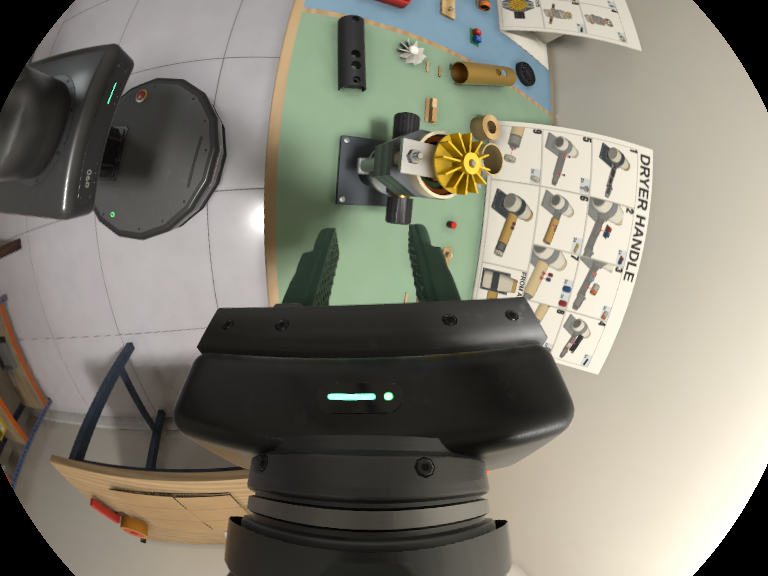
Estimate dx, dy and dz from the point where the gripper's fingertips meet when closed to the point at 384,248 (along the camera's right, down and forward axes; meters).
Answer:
(0.008, -0.025, 0.200)

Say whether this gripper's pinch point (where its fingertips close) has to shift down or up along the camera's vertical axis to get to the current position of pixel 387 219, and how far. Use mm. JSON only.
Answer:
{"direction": "up", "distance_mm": 38}

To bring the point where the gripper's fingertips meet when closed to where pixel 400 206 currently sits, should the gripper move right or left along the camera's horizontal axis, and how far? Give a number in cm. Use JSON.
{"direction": "right", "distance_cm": 2.3}

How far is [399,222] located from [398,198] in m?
0.024

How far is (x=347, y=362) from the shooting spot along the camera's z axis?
0.204ft

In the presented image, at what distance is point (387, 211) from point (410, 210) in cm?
2.3

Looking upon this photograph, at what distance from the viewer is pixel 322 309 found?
7.8 cm

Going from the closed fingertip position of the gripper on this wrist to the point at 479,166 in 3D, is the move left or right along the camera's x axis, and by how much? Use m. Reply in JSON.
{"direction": "right", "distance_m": 0.076}

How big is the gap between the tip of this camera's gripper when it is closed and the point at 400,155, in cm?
6.6

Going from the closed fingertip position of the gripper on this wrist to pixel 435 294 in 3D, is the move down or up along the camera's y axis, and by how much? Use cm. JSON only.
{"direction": "down", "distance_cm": 3.4}

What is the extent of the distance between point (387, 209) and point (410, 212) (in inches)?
0.92

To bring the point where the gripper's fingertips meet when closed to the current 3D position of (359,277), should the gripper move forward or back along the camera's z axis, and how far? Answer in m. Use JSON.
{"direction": "forward", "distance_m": 0.199}

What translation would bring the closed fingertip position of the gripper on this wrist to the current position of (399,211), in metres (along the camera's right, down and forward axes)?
(0.022, -0.044, 0.082)

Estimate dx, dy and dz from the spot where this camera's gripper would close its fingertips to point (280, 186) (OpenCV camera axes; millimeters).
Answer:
(-116, -90, 109)

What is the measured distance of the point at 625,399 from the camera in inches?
13.20

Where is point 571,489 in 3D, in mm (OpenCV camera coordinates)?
(520, 559, 407)

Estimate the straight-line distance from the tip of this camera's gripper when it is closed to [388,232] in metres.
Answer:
0.200

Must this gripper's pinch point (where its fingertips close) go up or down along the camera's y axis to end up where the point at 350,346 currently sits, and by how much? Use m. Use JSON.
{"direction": "down", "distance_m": 0.047}

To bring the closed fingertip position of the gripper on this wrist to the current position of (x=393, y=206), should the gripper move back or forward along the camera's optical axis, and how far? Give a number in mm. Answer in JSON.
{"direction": "forward", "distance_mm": 82}

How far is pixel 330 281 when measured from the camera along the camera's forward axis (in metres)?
0.136
